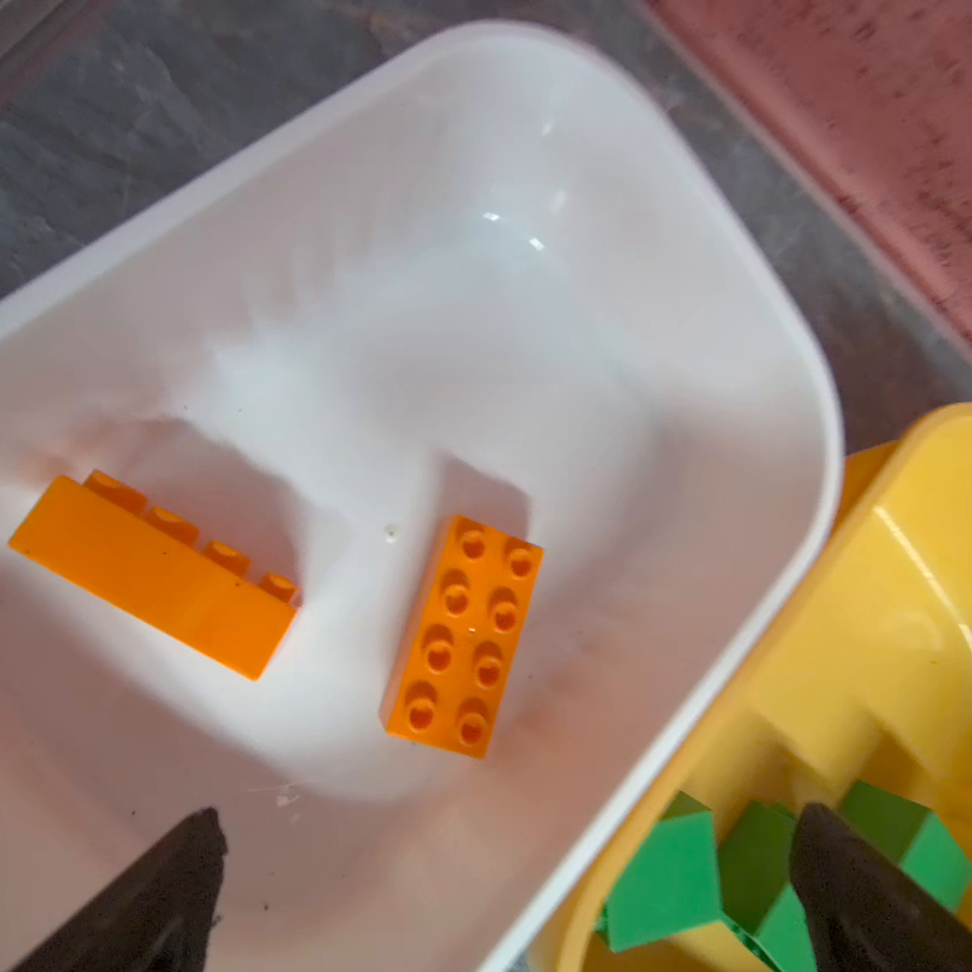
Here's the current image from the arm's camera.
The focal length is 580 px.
If this photo were rotated 90 degrees clockwise, would the chunky green lego at 664,894 be above or below the orange lego at 116,544? Answer in JSON.
Answer: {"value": "below"}
Suppose you tipped the photo onto its side so its top edge faced right. Which of the chunky green lego at 664,894 or the orange lego at 116,544 would sit nearer the left edge? Answer in JSON.
Answer: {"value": "the chunky green lego"}
From the camera's view, to which side is the gripper displaced from the chunky green lego at 664,894, right or left? Answer in JSON.
Answer: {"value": "left"}
